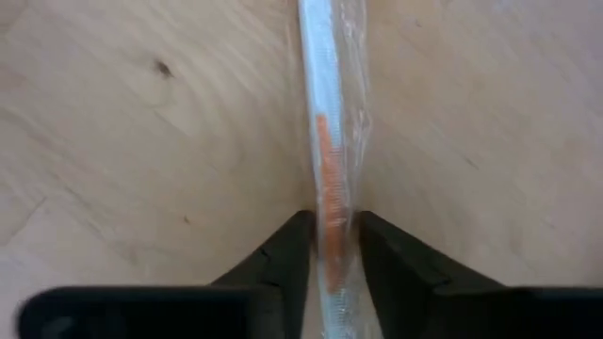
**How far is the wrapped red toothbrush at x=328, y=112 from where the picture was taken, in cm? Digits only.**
9.0

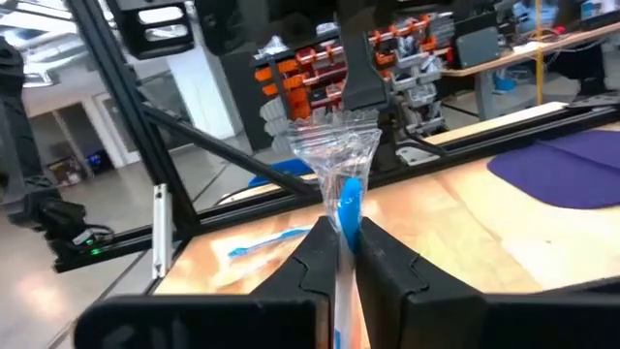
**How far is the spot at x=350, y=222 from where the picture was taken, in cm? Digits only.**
9.4

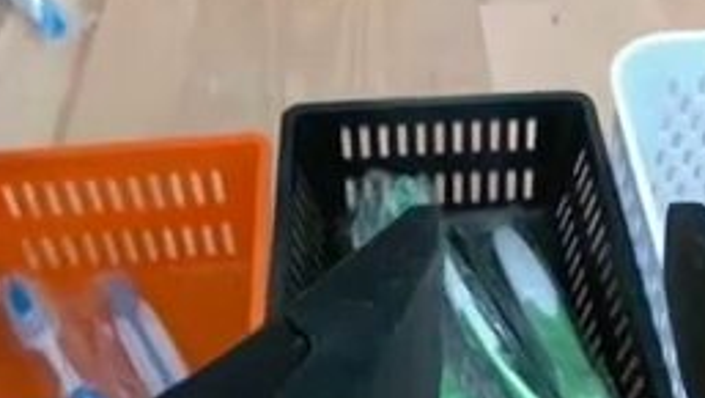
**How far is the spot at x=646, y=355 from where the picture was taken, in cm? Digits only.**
24.7

